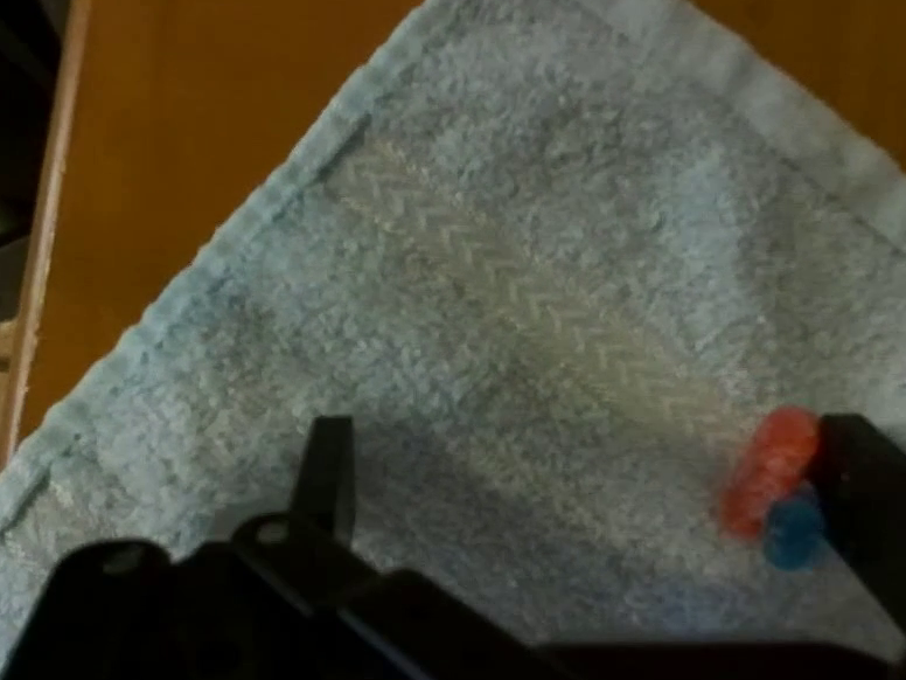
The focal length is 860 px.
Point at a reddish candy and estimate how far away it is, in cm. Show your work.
Position in the image: (786, 439)
Opposite edges: (733, 535), (803, 410)
Size in the image = sqrt((803 - 733)^2 + (535 - 410)^2) = 143 px
Actual size ≈ 2.8 cm
Distance = focal length * actual size / size in the image = 860 * 2.8 / 143 = 16.8 cm
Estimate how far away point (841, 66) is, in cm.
18.2
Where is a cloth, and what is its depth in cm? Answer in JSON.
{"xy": [578, 249], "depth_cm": 17.1}
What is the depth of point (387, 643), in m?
0.086
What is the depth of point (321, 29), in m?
0.170
